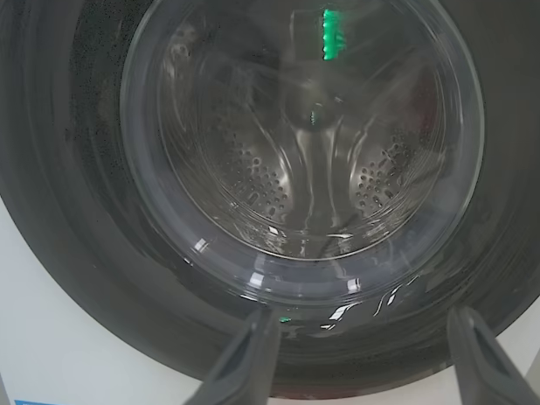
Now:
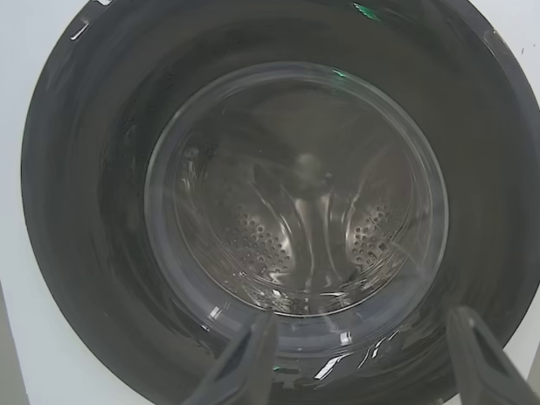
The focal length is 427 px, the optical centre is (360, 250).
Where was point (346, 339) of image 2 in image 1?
[354, 287]
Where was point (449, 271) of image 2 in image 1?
[474, 223]
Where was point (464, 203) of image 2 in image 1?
[502, 143]
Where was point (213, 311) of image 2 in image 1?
[198, 244]
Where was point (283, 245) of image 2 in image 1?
[281, 181]
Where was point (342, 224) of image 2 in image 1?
[348, 163]
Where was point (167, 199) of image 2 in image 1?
[149, 112]
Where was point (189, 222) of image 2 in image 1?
[175, 144]
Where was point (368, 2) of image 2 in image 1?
out of view
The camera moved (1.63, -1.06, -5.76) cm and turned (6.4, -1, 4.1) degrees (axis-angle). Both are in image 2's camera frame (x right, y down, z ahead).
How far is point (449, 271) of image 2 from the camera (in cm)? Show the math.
In image 1: (474, 223)
Lens distortion: small
Without the rotation = (474, 223) rotated by (-6.4, 1, -4.1) degrees = (481, 262)
Parallax in x = 481 − 449 = 32 px
Pixels from centre = 481 − 360 = 121 px
Depth = (focal length × move right − pixels from centre × move ahead) ÷ parallax = (427 × 1.63 − 121 × (-5.76)) ÷ 32 = (696.01 − (-696.96)) ÷ 32 = 1392.97 ÷ 32 = 43.5 cm
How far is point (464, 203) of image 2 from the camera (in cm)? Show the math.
In image 1: (502, 143)
Lens distortion: small
Without the rotation = (502, 143) rotated by (-6.4, 1, -4.1) degrees = (501, 182)
Parallax in x = 501 − 464 = 37 px
Pixels from centre = 501 − 360 = 141 px
Depth = (focal length × move right − pixels from centre × move ahead) ÷ parallax = (427 × 1.63 − 141 × (-5.76)) ÷ 37 = (696.01 − (-812.16)) ÷ 37 = 1508.17 ÷ 37 = 40.8 cm
